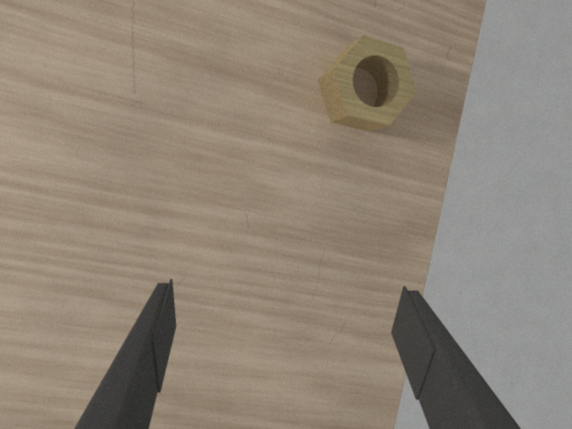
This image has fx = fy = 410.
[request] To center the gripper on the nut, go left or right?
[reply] right
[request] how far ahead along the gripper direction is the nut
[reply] 13.3 cm
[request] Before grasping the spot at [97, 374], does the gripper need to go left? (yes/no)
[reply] yes
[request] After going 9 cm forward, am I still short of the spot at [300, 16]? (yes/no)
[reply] yes
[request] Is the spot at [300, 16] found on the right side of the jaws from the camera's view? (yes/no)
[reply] yes
